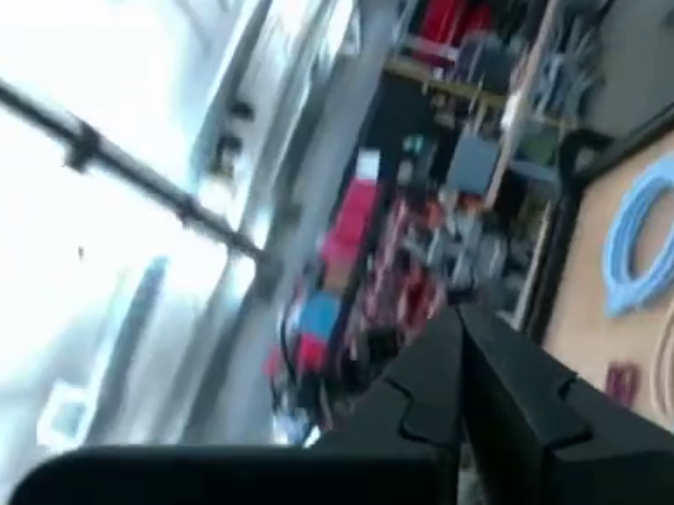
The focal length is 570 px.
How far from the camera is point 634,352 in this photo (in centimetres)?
42.5

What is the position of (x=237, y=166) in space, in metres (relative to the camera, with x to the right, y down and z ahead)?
(-0.574, -0.512, 3.407)

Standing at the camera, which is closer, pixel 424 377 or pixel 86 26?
pixel 424 377

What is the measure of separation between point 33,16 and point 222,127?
1.076m

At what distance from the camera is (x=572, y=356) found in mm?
548

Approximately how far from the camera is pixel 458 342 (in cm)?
8.6

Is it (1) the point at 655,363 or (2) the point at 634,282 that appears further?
(2) the point at 634,282

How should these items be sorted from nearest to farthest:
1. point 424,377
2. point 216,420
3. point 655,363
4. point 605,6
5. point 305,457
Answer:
1. point 305,457
2. point 424,377
3. point 655,363
4. point 605,6
5. point 216,420

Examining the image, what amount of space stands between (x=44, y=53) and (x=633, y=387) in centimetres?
299.3

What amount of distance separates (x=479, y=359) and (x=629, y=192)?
0.508 metres

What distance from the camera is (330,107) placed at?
3424 mm

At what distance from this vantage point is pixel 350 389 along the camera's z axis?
620 mm

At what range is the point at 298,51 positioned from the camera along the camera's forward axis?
3.442m

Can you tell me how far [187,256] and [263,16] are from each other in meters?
1.502

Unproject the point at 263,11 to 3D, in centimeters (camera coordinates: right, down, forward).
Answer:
(-43.2, -145.2, 340.7)

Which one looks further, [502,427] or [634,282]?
[634,282]

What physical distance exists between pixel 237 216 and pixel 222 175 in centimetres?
27.1

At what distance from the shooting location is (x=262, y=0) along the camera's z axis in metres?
3.390

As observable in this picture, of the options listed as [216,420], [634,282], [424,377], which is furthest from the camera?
[216,420]

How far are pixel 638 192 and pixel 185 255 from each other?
3.115 m

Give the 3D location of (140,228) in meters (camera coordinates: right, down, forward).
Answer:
(-1.112, -0.138, 3.373)

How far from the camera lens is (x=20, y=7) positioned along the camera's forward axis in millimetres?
2572

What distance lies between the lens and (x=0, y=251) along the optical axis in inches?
114.22
